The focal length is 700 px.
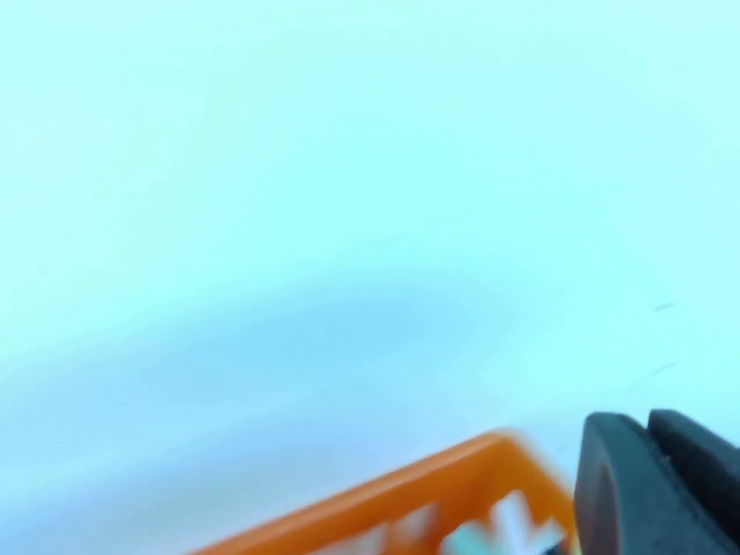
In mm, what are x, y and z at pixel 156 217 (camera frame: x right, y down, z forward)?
(-93, -31, 312)

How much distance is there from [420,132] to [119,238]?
0.147m

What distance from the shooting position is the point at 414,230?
13.90 inches

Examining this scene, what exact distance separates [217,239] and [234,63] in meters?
0.079

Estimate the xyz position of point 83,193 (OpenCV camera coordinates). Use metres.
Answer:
(-0.120, -0.040, 0.299)

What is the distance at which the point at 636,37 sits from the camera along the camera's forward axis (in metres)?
0.350

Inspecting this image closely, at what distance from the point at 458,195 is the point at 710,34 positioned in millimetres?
155

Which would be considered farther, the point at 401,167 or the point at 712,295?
the point at 712,295

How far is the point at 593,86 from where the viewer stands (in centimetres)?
35.3

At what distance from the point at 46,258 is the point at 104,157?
0.051 metres

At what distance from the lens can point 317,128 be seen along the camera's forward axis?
0.319 meters

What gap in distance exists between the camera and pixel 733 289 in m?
0.434

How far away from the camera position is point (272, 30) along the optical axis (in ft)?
0.975

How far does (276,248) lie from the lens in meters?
0.334

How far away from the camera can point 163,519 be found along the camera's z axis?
360 millimetres

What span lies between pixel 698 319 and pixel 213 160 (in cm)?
31.0

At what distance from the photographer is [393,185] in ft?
1.118

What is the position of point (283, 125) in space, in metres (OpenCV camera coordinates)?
(-0.037, -0.073, 0.314)

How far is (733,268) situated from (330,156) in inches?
10.45

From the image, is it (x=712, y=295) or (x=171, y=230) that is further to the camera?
(x=712, y=295)
